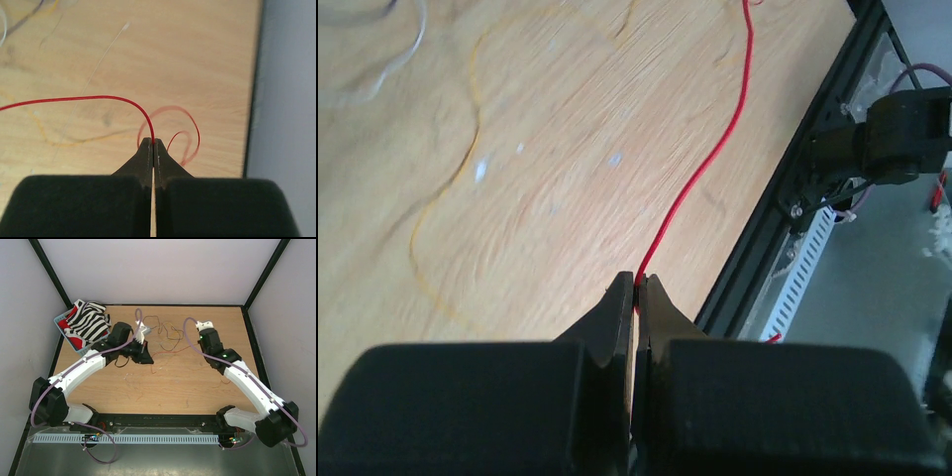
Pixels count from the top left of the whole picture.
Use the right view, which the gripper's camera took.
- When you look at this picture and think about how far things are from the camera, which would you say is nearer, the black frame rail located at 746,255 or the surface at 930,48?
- The black frame rail located at 746,255, I think.
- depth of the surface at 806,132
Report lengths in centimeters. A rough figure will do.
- That's 49 centimeters.
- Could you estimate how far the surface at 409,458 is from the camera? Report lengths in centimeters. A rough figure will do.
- About 3 centimeters from the camera.
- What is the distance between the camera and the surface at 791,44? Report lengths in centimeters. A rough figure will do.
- Its depth is about 48 centimeters.
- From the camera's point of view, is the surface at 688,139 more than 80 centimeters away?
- Nope
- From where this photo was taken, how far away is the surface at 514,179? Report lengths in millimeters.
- Approximately 302 millimeters.
